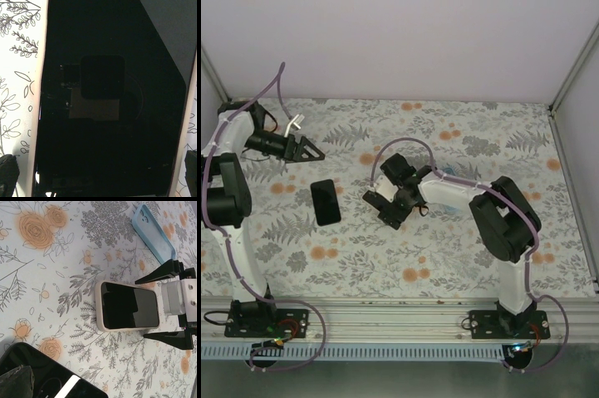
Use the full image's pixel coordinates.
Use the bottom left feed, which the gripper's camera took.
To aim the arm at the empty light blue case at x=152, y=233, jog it 64 mm to the right and 31 mm up.
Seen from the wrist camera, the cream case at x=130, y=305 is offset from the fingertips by 10 mm to the right.
